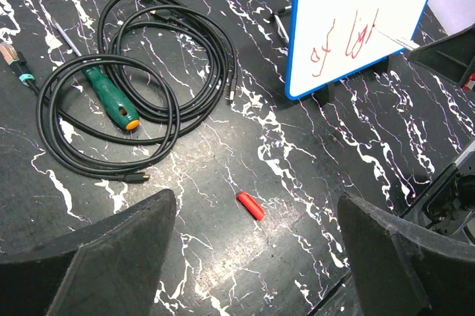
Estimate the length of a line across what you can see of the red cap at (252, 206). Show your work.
Actual span ≈ 4.4 cm
Opposite edges: (239, 192), (263, 218)
Span in pixels = √((263 - 239)² + (218 - 192)²) = 35 px
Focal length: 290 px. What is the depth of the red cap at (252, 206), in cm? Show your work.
Depth = focal length · actual span / span in pixels = 290 · 4.4 / 35 = 36.5 cm
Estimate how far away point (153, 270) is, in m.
0.12
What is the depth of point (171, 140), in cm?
34.8
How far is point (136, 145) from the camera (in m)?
0.33
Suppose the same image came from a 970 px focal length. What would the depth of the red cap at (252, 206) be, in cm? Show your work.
Depth = focal length · actual span / span in pixels = 970 · 4.4 / 35 = 121.9 cm
